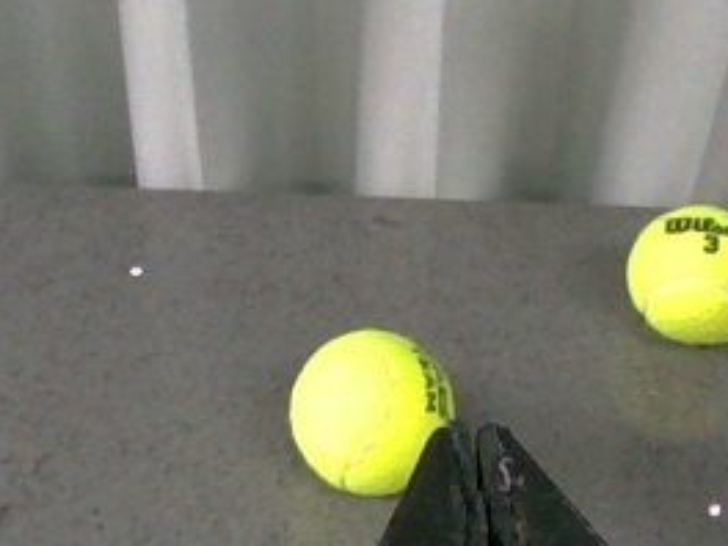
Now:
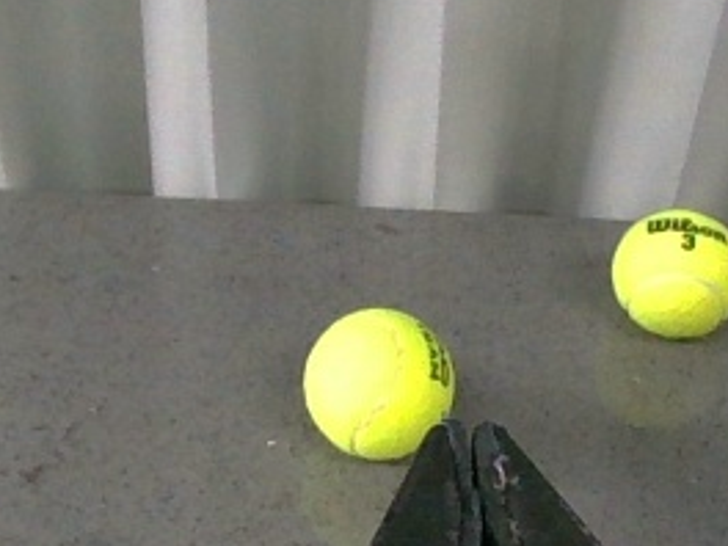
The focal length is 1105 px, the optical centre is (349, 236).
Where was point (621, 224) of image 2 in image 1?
[638, 214]
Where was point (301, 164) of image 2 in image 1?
[294, 151]
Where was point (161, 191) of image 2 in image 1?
[144, 182]
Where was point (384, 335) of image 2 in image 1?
[376, 362]
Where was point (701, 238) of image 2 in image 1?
[725, 239]
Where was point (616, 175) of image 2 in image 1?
[632, 158]
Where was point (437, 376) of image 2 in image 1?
[433, 407]
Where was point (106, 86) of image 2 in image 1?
[83, 72]
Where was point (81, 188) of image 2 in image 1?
[61, 179]
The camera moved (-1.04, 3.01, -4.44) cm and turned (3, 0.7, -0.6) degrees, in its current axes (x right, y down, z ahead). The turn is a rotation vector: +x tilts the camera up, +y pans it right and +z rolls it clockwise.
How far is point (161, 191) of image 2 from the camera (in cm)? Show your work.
In image 1: (144, 182)
Lens distortion: small
With the camera's turn undone = (144, 182) rotated by (-3, -0.7, 0.6) degrees = (131, 238)
Shift in y = 238 − 191 = 47 px
Pixels from centre = 238 − 236 = 2 px
Depth = (focal length × move down − pixels from centre × move ahead) / shift = (1105 × 3.01 − 2 × (-4.44)) / 47 = (3326.05 − (-8.88)) / 47 = 3334.93 / 47 = 71.0 cm
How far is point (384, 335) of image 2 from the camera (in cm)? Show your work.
In image 1: (376, 362)
Lens distortion: small
With the camera's turn undone = (376, 362) rotated by (-3, -0.7, 0.6) degrees = (361, 421)
Shift in y = 421 − 335 = 86 px
Pixels from centre = 421 − 236 = 185 px
Depth = (focal length × move down − pixels from centre × move ahead) / shift = (1105 × 3.01 − 185 × (-4.44)) / 86 = (3326.05 − (-821.4)) / 86 = 4147.45 / 86 = 48.2 cm
